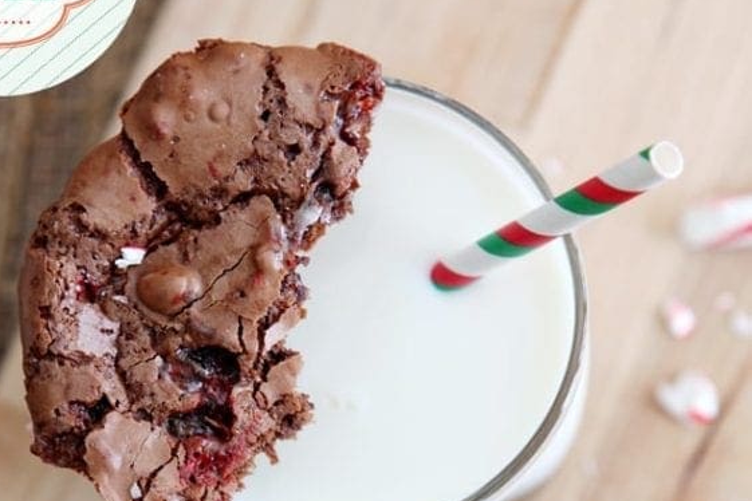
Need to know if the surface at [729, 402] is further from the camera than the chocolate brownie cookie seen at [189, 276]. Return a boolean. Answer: True
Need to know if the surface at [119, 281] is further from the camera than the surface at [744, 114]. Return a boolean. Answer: False
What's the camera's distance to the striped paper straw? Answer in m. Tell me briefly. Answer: 0.396 metres, roughly.
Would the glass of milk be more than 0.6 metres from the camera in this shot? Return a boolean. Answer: False
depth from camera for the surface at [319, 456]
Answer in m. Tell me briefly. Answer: Estimated at 0.437 metres.
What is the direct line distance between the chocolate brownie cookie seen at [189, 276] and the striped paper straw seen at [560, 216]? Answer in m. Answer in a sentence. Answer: My estimate is 0.064 metres.
